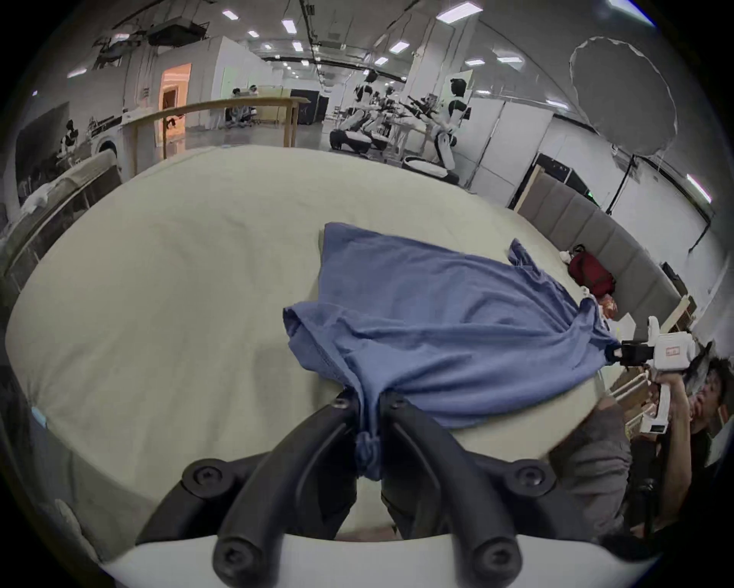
viewer distance to the spot at (175, 307): 7 in.
the spot at (364, 308) observed depth: 9 in.
the spot at (497, 419) z distance from camera: 7 in.
front-most of the spot at (266, 157), the spot at (197, 351): The spot at (197, 351).
the spot at (347, 232) camera range: 13 in.
